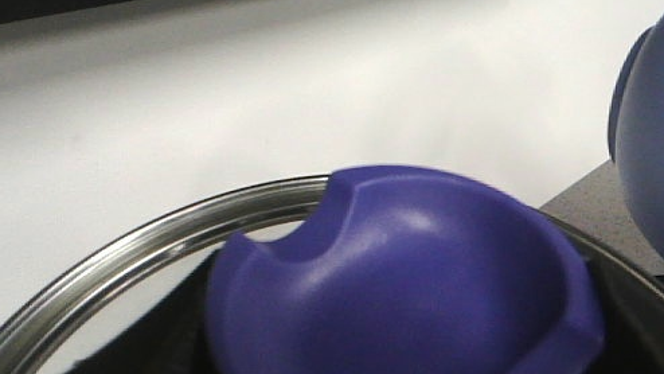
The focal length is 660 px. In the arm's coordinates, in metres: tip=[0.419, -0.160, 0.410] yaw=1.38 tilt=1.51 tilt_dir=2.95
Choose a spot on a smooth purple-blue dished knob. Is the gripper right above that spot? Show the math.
Smooth purple-blue dished knob: at (422, 326)
Where the gripper would land: (407, 300)
Error right in the image ≈ 0.002 m
Error up in the image ≈ -0.017 m
Image right, in the arm's axes = (cos(yaw), sin(yaw)) = (cos(1.38), sin(1.38)) = (0.190, 0.982)
Image up, in the arm's axes = (-sin(yaw), cos(yaw)) = (-0.982, 0.190)
Move = error right × image right + error up × image up = 0.002 × (0.190, 0.982) + (-0.017) × (-0.982, 0.190) = (0.017, -0.001) m
Target = tip + move = (0.419, -0.160) + (0.017, -0.001) = (0.436, -0.161) m
Distance to move = √(0.017² + (-0.001)²) = 0.017 m
Lined up (within 0.02 m)? 0.017 < 0.02, so yes
